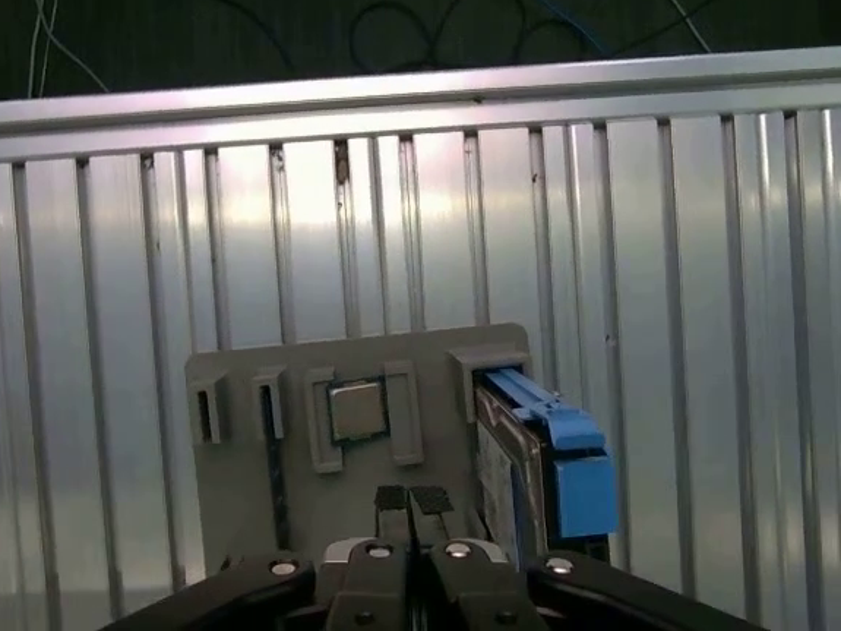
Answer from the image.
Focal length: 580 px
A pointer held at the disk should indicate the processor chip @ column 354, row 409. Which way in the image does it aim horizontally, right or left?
left
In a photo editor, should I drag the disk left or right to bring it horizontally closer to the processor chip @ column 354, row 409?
left
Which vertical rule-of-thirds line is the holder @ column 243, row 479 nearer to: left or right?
left
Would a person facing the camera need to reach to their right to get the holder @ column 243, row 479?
yes
